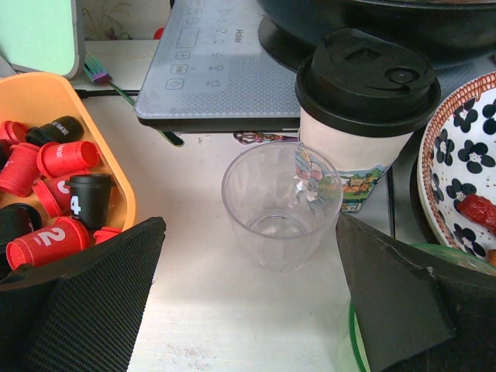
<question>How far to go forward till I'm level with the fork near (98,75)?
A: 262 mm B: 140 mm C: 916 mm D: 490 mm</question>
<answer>A: 262 mm</answer>
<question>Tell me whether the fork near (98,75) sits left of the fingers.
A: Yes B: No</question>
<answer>A: Yes</answer>
